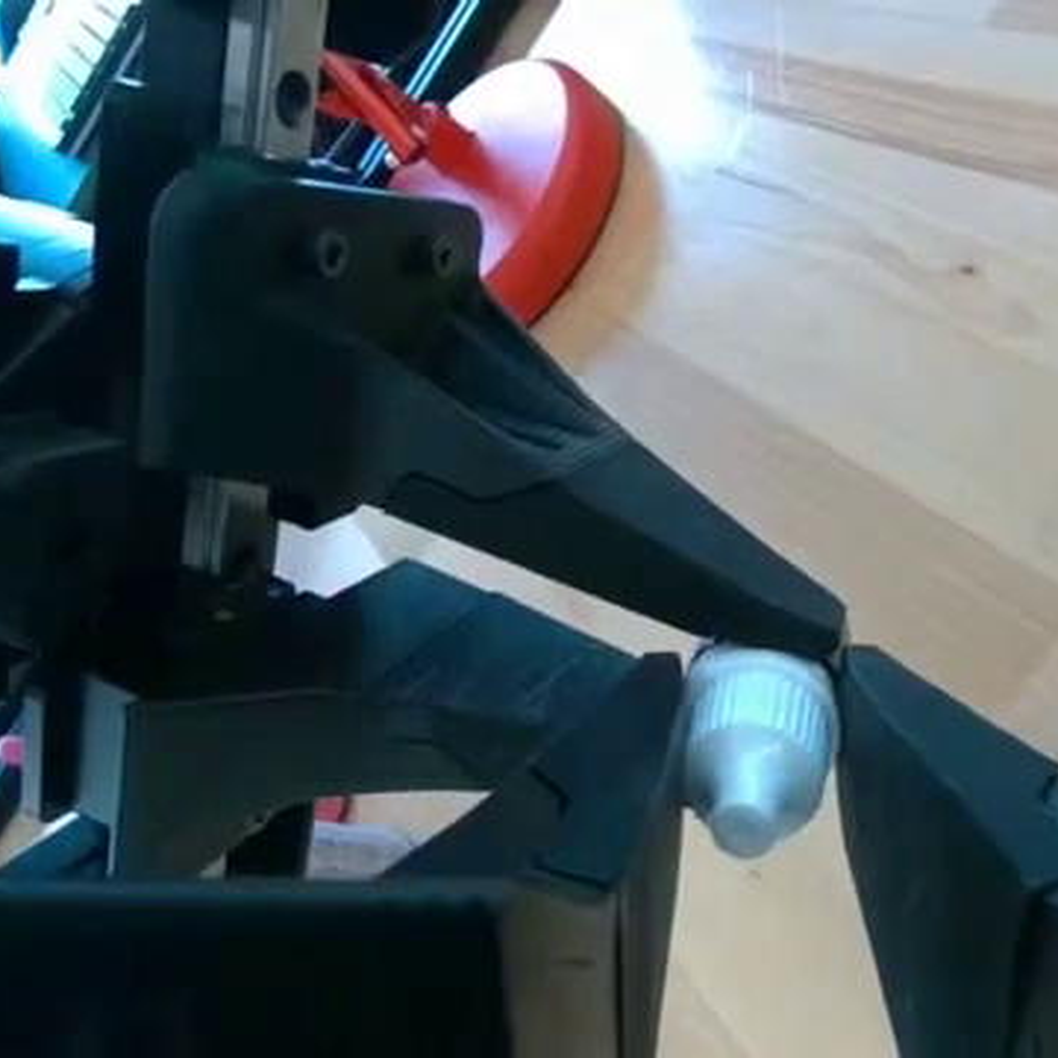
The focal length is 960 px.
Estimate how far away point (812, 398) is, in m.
0.30
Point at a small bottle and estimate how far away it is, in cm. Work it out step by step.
Position in the image: (756, 692)
Endpoints: (761, 650), (761, 853)
Apparent span = 853 - 650 = 203 px
True span: about 2.1 cm
Distance from the camera = focal length * true span / apparent span = 960 * 2.1 / 203 = 9.9 cm
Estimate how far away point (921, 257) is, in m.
0.29
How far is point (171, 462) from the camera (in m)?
0.11
